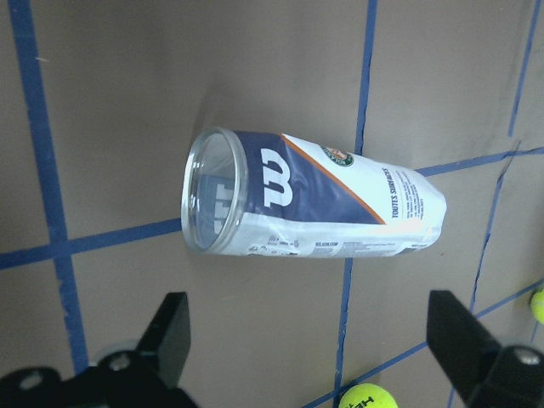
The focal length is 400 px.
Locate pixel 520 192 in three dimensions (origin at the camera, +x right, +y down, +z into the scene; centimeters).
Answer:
(32.3, -1.3, 53.1)

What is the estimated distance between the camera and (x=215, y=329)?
326mm

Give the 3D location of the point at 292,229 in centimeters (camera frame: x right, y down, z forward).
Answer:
(0.8, 1.7, 24.3)

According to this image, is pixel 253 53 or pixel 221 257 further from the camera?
pixel 221 257

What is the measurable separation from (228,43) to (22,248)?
17.8 cm

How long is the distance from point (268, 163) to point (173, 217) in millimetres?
85

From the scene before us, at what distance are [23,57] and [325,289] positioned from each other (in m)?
0.30

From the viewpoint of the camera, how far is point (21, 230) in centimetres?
22.9

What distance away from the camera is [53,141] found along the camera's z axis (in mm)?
225

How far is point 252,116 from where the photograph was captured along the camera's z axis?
287 mm

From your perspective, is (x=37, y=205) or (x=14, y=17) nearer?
(x=14, y=17)

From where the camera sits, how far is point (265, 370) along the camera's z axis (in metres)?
0.37

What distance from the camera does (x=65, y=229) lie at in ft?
0.79

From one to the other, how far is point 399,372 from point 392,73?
0.37 metres

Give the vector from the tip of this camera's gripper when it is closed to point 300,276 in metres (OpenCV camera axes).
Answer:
(0.008, 0.028, 0.201)

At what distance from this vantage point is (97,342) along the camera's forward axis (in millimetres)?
274

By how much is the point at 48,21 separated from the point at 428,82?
31.0 centimetres

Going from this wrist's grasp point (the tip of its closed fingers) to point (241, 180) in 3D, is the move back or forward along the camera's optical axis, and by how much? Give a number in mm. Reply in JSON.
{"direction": "forward", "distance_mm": 57}

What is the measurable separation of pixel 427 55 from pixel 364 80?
0.08 meters

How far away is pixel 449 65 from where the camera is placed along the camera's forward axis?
0.38m

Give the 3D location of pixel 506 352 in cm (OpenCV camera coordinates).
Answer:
(5.8, 3.8, 10.1)

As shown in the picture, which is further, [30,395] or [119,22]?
[119,22]

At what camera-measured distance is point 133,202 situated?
0.26 m

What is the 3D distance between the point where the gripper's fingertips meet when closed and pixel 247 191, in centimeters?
8.0

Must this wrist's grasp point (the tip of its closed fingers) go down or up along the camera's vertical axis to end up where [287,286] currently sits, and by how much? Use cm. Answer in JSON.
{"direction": "down", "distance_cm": 3.7}

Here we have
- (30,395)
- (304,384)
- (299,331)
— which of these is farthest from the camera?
(304,384)

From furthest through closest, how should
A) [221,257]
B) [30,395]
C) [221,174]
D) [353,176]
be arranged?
[221,257]
[353,176]
[221,174]
[30,395]
